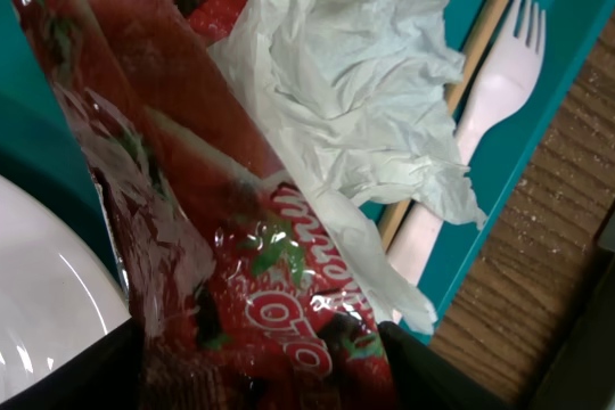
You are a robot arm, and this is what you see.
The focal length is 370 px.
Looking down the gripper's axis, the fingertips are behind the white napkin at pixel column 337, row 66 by 5.1 cm.
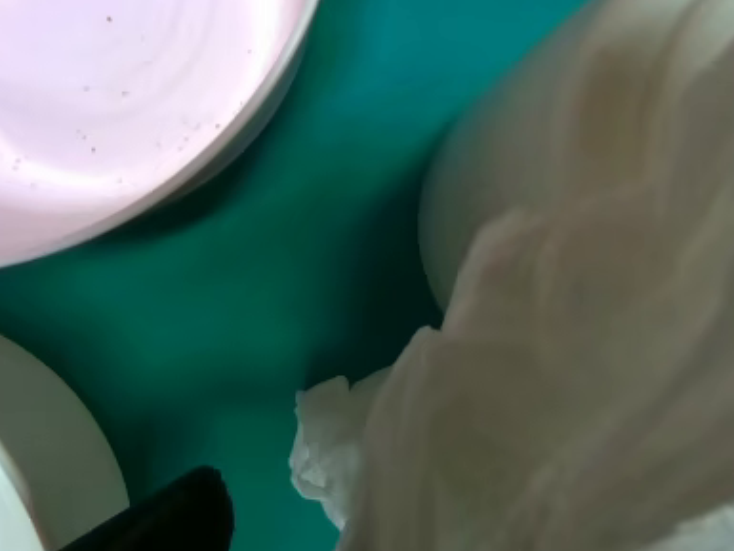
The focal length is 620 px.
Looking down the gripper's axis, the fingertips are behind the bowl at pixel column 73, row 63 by 6.3 cm.
